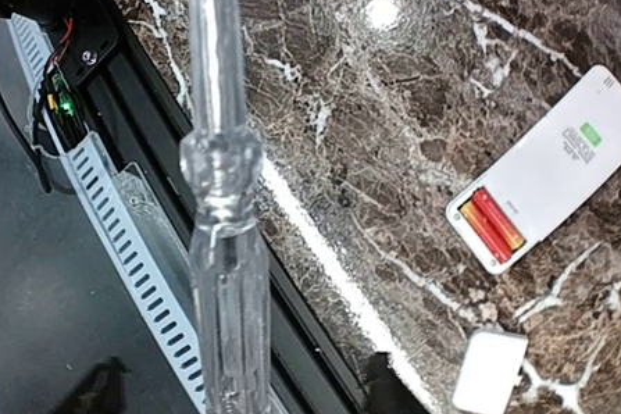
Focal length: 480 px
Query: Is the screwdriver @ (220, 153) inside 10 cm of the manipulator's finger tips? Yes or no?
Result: Yes.
